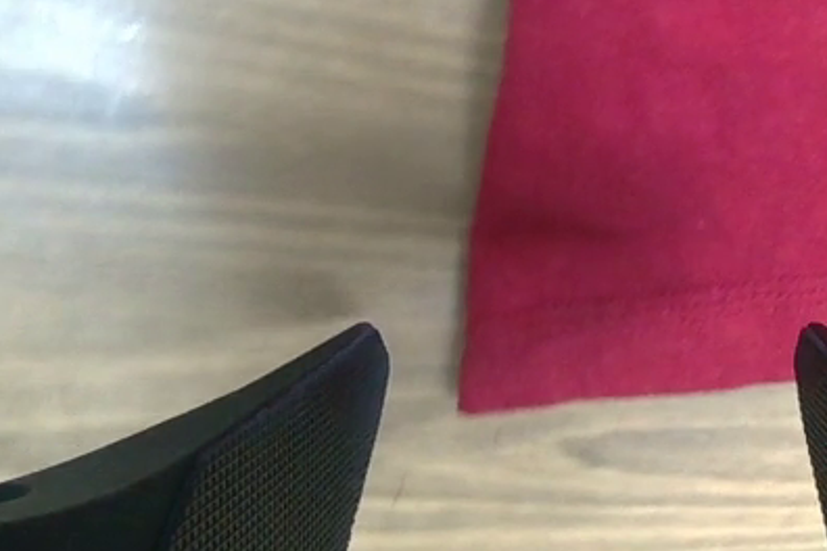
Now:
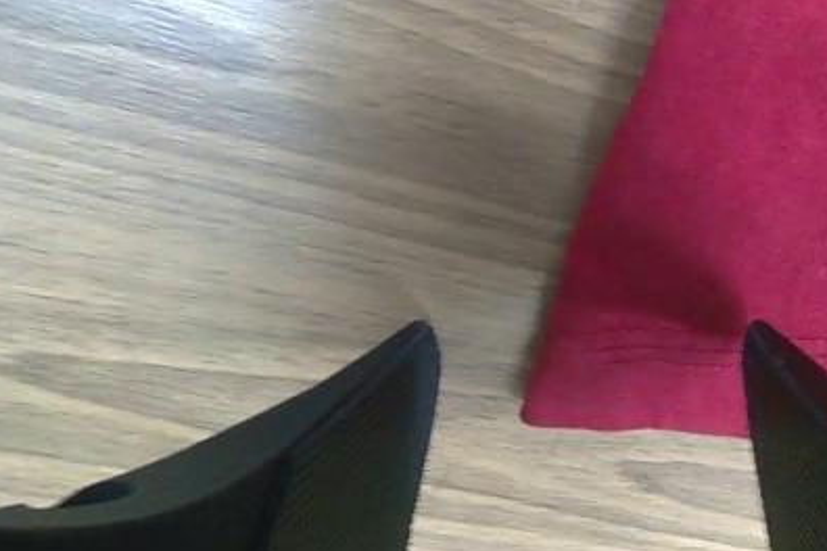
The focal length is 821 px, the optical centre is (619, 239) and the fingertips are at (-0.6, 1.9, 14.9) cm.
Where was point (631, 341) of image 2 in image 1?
[546, 318]
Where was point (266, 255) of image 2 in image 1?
[193, 294]
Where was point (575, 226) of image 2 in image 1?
[473, 218]
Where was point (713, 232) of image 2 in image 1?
[596, 203]
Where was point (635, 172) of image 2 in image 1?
[515, 160]
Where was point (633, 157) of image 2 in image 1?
[511, 147]
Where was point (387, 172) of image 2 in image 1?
[293, 196]
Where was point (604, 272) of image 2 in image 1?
[508, 256]
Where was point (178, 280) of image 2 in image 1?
[114, 336]
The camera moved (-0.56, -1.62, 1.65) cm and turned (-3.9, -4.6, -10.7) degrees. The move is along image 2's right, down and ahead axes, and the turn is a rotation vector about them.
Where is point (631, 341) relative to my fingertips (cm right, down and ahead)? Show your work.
Match in image 1: (546, 318)
Lens distortion: small
Without the rotation = (546, 318) rotated by (3.9, 4.6, 10.7) degrees = (604, 253)
Disparity in y = 253 − 341 = -88 px
Pixels from centre = 253 − 239 = 14 px
Depth = (focal length × move down − pixels from centre × move ahead) / disparity = (821 × (-1.62) − 14 × 1.65) / (-88) = (-1330.02 − 23.1) / (-88) = -1353.12 / (-88) = 15.4 cm
Right of the camera = (x − centre x) × depth / focal length = (631 − 619) × 15.4 / 821 = 0.2 cm
Down from the camera = (y − centre y) × depth / focal length = (341 − 239) × 15.4 / 821 = 1.9 cm
From the fingertips = (right, down, depth) − fingertips = (0.2, 1.9, 15.4) − (-0.6, 1.9, 14.9) = (0.8, 0.0, 0.5) cm
Would the fingertips close on that exact spot? yes
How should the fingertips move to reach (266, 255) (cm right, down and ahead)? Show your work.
Match in image 1: (193, 294)
Lens distortion: small
Without the rotation = (193, 294) rotated by (3.9, 4.6, 10.7) degrees = (275, 166)
Disparity in y = 166 − 255 = -89 px
Pixels from centre = 166 − 239 = -73 px
Depth = (focal length × move down − pixels from centre × move ahead) / disparity = (821 × (-1.62) − (-73) × 1.65) / (-89) = (-1330.02 − (-120.45)) / (-89) = -1209.57 / (-89) = 13.6 cm
Right of the camera = (x − centre x) × depth / focal length = (266 − 619) × 13.6 / 821 = -5.8 cm
Down from the camera = (y − centre y) × depth / focal length = (255 − 239) × 13.6 / 821 = 0.3 cm
From the fingertips = (right, down, depth) − fingertips = (-5.8, 0.3, 13.6) − (-0.6, 1.9, 14.9) = (-5.2, -1.6, -1.3) cm
Would the fingertips close on that exact spot? no
